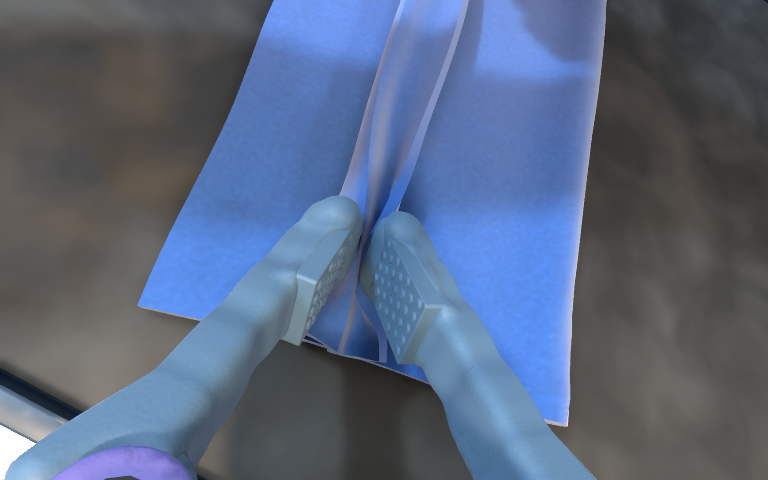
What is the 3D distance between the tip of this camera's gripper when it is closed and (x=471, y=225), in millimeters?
58

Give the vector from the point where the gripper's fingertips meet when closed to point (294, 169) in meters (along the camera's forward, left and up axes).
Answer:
(0.030, 0.029, 0.029)

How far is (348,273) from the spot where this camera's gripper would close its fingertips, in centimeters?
1.1

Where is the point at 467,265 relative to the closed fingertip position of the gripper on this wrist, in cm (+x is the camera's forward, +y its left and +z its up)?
(3.1, -4.1, -1.0)

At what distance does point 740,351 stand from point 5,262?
30.6cm

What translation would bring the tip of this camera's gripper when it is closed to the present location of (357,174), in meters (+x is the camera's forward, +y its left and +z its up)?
(0.012, 0.002, 0.024)

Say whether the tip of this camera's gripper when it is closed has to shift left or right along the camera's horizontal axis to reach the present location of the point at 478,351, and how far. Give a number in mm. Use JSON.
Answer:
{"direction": "right", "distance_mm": 29}

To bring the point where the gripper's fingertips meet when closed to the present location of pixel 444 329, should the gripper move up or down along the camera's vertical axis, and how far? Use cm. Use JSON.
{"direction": "down", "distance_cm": 2.1}

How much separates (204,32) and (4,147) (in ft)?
0.29

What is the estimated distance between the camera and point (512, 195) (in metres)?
0.18

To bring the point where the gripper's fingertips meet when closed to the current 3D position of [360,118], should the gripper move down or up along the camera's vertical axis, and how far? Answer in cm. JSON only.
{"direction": "up", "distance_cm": 5.4}

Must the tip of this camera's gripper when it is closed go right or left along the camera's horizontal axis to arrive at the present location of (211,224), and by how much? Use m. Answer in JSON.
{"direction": "left", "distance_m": 0.055}

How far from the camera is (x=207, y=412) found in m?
0.07

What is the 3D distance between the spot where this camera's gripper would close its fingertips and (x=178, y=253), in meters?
0.06

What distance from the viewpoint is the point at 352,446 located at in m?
0.14

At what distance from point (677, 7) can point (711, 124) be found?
0.313 feet

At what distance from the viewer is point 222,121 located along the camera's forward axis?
169mm

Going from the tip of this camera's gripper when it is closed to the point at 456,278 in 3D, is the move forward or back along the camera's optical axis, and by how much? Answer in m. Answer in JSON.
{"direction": "forward", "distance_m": 0.028}

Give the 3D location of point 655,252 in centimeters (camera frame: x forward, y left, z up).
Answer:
(20.7, -13.6, -0.6)

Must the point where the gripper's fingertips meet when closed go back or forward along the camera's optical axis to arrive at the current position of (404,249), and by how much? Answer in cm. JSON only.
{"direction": "back", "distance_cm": 1.8}
